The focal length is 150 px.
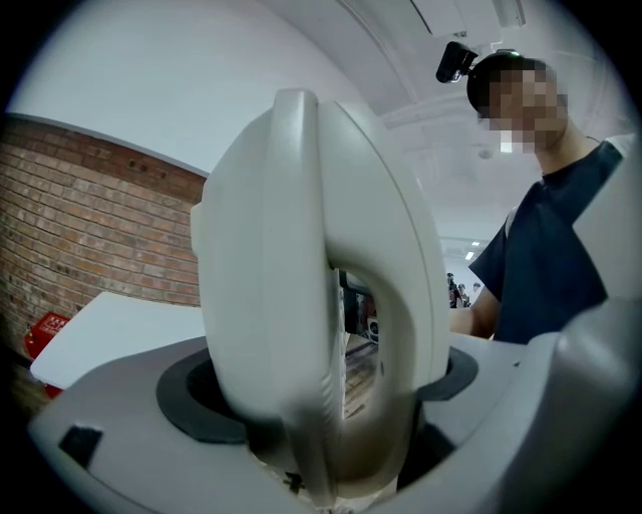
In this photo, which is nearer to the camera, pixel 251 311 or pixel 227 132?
pixel 251 311

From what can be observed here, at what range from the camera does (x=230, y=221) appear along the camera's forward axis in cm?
5.7

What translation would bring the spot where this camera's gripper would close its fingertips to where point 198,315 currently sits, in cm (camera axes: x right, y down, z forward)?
(-64.8, 25.7, 50.7)

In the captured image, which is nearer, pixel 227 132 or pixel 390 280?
pixel 390 280

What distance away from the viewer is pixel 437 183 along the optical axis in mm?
2233

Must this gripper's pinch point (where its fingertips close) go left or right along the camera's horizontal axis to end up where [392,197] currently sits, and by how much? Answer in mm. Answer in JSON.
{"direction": "right", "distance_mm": 19}

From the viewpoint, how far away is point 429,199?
2321 millimetres

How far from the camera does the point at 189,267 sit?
0.636m

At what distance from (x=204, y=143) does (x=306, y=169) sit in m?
0.841

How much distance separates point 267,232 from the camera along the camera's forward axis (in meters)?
0.053

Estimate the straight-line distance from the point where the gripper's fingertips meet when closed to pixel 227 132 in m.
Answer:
0.920

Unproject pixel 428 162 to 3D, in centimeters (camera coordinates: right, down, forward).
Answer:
(166.0, -146.7, 187.3)

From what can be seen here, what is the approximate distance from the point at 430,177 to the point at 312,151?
320.5 cm

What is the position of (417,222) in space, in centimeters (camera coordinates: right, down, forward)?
(3.7, -1.3, 5.3)

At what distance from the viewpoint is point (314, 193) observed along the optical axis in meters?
0.054

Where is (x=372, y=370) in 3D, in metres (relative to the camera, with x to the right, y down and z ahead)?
(0.629, 1.470, 1.600)

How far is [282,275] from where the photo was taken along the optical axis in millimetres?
52

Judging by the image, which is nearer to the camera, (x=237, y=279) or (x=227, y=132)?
(x=237, y=279)

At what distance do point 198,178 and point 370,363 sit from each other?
2555 millimetres

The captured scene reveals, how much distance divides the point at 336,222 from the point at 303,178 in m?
0.021

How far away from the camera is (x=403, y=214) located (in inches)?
2.12

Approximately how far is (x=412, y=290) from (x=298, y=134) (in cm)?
7.7

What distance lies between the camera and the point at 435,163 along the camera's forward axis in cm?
182.6

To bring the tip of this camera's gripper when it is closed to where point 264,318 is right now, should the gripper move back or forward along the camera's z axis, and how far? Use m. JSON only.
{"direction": "back", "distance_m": 0.058}
